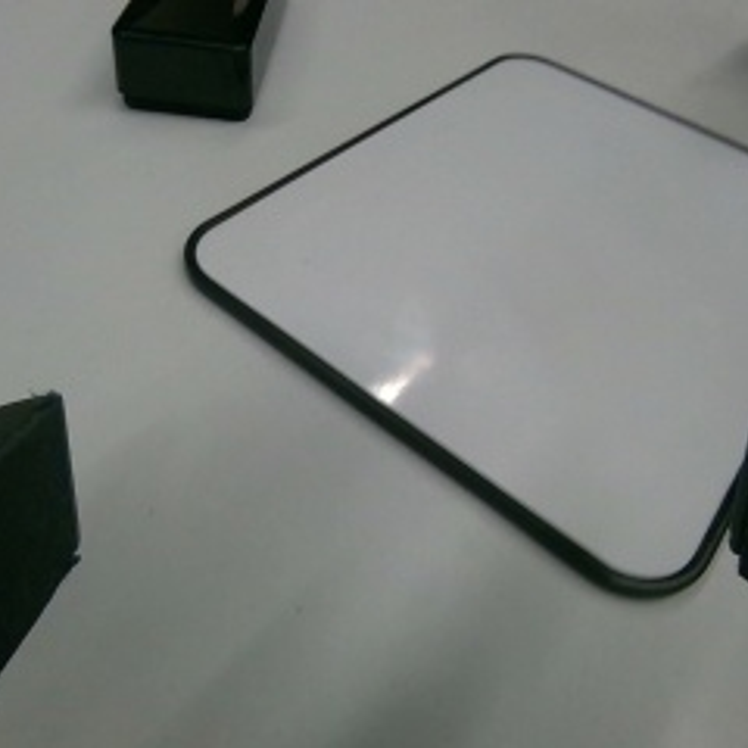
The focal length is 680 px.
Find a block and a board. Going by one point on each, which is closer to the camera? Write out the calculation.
Block: pixel (191, 54), depth: about 23.9 cm
Board: pixel (556, 294), depth: about 20.7 cm
Compare the depths: 20.7 < 23.9
Closer: board
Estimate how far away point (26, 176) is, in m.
0.23
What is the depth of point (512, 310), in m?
0.20
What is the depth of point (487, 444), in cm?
16.9
